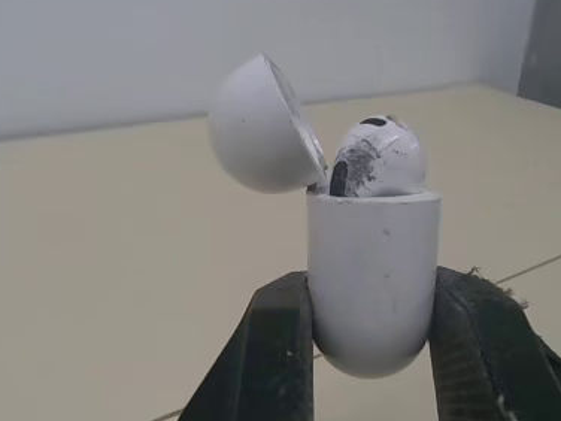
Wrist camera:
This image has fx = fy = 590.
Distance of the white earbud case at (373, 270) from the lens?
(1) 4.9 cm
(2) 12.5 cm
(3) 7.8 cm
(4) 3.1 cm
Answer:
(3)
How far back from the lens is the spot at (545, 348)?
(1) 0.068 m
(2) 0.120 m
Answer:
(1)
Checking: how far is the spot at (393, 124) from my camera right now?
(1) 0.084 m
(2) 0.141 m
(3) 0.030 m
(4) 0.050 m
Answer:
(1)
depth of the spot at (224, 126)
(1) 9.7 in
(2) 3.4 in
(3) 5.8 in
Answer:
(2)
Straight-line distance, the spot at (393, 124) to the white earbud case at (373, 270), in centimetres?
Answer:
2.2 cm.
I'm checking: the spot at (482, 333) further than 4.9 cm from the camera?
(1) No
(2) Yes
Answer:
(2)
